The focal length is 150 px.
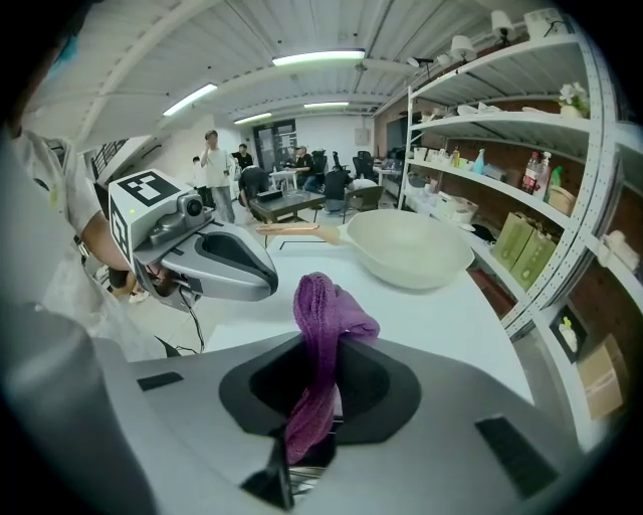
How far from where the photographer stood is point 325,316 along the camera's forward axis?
9.5 cm

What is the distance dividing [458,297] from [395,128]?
3.24 meters

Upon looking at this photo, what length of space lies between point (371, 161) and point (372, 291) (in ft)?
11.59

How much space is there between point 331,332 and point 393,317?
0.23m

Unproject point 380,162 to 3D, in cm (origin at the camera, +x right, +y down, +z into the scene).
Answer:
(161.5, -264.4, 366.8)

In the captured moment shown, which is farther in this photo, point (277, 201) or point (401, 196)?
point (401, 196)

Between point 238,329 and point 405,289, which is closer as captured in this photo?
point 238,329

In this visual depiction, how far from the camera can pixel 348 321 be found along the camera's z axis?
100 mm

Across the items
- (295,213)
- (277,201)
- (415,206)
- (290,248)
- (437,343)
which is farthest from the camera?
(415,206)

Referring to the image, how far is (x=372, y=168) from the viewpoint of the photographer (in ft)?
9.90

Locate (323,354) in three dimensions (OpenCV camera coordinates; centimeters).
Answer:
(0.1, 6.2, 8.8)

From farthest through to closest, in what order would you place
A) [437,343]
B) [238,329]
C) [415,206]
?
[415,206]
[238,329]
[437,343]

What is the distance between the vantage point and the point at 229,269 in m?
0.12

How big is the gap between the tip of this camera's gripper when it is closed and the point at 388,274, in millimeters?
218

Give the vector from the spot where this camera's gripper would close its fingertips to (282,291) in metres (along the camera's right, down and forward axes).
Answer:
(-0.082, 0.023, 0.228)

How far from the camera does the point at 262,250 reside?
0.508 ft

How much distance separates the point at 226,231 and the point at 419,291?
375 mm

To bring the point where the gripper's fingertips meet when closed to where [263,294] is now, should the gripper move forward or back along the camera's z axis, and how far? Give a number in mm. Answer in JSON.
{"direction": "forward", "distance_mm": 21}

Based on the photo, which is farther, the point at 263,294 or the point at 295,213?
the point at 295,213

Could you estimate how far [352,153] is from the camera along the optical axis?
489.3 cm

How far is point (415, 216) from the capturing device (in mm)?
424

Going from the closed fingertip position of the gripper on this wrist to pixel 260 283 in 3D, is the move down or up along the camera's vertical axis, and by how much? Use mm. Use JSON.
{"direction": "up", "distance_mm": 32}

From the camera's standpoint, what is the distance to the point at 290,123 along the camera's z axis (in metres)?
4.41

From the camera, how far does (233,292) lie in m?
0.12

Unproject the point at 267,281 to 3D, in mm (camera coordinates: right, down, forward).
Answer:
(-47, 20, 128)

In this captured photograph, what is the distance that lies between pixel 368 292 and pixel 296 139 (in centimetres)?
630.5

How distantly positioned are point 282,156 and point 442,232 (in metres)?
6.20
